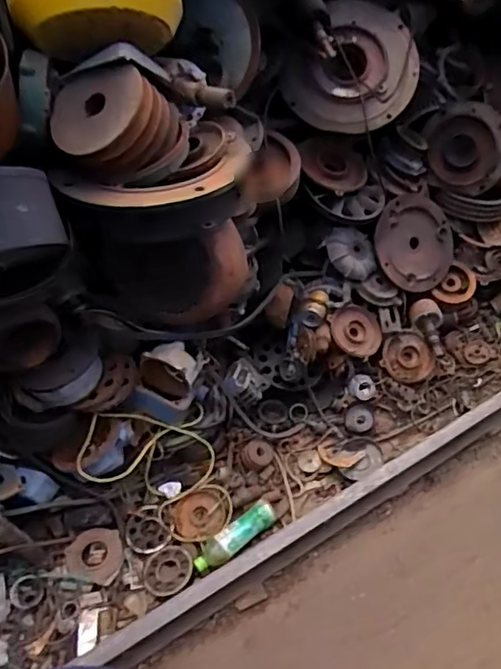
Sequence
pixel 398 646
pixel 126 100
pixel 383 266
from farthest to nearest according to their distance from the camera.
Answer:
pixel 383 266 → pixel 398 646 → pixel 126 100

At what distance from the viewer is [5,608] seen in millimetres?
1290

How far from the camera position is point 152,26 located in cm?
108.8

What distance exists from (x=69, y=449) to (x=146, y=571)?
32.7 cm

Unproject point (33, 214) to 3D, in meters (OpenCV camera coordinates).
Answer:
(-0.359, -0.207, 1.029)

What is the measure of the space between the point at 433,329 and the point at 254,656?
95.3 centimetres

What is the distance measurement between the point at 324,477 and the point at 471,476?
1.339ft

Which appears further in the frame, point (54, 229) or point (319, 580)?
point (319, 580)

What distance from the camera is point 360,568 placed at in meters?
1.356

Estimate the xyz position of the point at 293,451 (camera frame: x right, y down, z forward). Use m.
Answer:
(0.127, 0.314, 1.496)

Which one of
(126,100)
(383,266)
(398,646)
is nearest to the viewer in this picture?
(126,100)

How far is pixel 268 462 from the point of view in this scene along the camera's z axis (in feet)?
4.821

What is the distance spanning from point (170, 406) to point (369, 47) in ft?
3.477

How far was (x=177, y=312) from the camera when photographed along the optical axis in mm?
1315

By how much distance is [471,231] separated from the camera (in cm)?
167.2

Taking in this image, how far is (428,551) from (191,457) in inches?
25.41

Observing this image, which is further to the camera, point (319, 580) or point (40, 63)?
point (319, 580)

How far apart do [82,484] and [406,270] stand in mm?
1019

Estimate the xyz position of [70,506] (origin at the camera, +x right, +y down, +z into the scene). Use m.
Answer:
(-0.395, 0.396, 1.375)

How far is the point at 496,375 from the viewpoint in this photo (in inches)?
62.51

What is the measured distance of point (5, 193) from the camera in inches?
39.29

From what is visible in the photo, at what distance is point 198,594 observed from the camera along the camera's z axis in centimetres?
122.3
